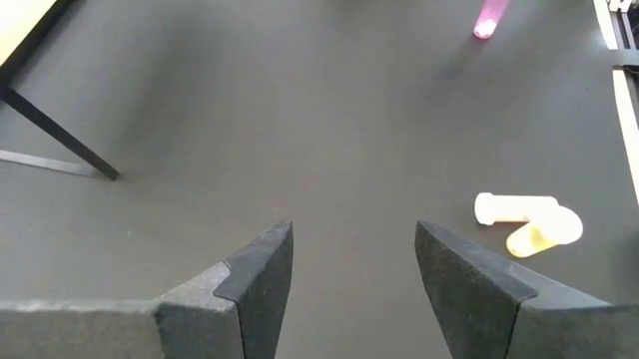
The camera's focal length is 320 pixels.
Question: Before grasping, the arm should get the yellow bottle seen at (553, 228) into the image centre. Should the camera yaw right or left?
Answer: right

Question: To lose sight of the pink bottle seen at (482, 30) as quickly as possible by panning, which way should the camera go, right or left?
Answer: left

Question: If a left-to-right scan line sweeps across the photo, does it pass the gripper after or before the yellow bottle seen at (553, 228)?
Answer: before

